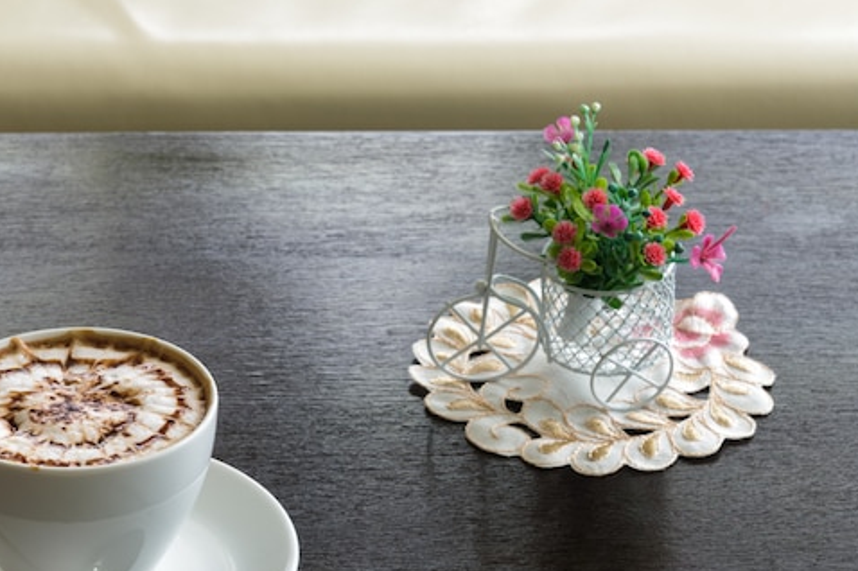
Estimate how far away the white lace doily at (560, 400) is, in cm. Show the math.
Edge pixels: (443, 419), (763, 364)
Actual span ≈ 19.8 cm
Span in the image = √((763 − 443)² + (419 − 364)²) = 325 px
Focal length ≈ 1390 px
Distance = focal length × actual span ÷ span in the image = 1390 × 19.8 ÷ 325 = 84.7 cm
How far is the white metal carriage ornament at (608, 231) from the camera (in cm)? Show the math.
Edge pixels: (683, 161), (487, 452)
Actual span ≈ 21.6 cm
Span in the image = √((683 − 487)² + (452 − 161)²) = 351 px
Distance = focal length × actual span ÷ span in the image = 1390 × 21.6 ÷ 351 = 85.5 cm
